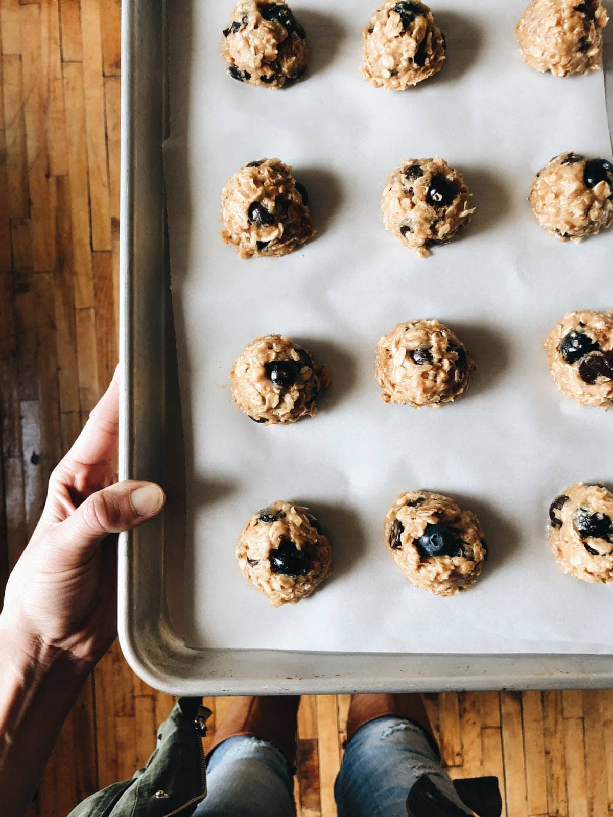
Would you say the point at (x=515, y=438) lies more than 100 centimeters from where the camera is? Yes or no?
No.
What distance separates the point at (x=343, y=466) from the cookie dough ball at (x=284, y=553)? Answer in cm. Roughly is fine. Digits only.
5
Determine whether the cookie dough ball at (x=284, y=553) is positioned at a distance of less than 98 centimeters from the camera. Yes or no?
Yes.
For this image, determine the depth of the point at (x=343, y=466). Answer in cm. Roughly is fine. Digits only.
43
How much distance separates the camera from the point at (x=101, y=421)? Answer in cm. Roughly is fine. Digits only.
47
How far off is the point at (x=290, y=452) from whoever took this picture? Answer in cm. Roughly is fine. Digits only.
43
